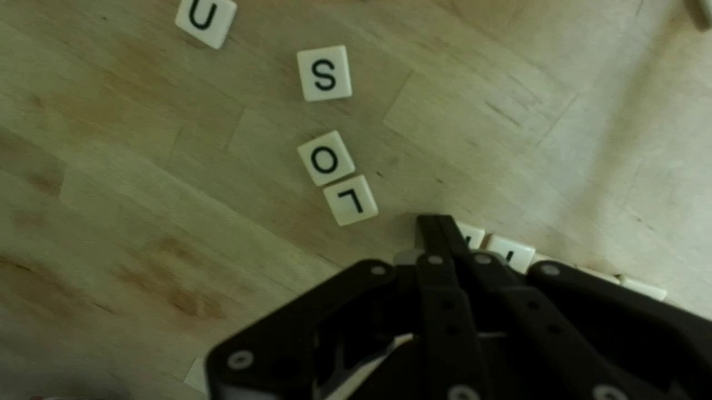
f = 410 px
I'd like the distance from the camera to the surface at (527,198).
approximately 16.5 cm
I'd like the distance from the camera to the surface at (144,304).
approximately 21.6 cm
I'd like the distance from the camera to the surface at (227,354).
approximately 8.7 cm
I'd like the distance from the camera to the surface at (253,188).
approximately 18.1 cm
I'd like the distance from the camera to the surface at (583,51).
approximately 14.2 cm
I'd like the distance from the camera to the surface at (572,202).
approximately 16.3 cm
